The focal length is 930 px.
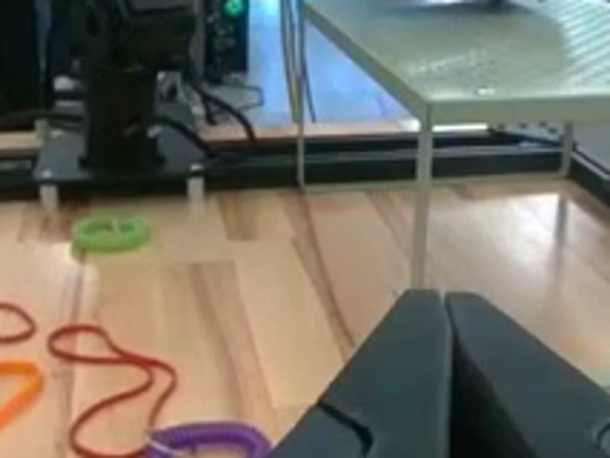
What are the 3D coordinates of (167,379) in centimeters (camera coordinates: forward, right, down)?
(47.6, -6.8, 7.4)

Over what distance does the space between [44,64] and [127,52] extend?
0.488 metres

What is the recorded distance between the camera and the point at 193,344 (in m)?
0.507

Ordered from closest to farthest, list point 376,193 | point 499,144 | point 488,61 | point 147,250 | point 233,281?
point 488,61, point 233,281, point 147,250, point 376,193, point 499,144

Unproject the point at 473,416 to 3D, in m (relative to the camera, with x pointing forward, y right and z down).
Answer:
(0.083, 0.015, 0.017)

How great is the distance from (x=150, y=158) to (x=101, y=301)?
194 millimetres

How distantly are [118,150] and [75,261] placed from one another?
0.133 meters

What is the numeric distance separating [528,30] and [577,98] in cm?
16.8

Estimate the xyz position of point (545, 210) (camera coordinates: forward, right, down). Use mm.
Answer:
(701, 184, -14)

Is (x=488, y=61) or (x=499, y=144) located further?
(x=499, y=144)

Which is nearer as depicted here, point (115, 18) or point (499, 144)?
point (115, 18)

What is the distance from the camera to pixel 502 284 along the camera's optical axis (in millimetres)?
577

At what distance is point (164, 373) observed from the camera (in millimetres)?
479

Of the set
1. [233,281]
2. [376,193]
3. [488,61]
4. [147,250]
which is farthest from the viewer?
[376,193]

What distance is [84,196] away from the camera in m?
0.712

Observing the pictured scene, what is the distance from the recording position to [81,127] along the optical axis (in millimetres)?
785

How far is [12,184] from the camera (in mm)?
704

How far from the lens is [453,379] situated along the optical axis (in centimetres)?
8.6

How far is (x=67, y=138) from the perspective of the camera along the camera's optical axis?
0.761 meters

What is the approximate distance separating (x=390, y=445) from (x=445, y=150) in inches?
28.41

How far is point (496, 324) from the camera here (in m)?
0.094

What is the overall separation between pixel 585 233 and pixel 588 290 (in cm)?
10.0
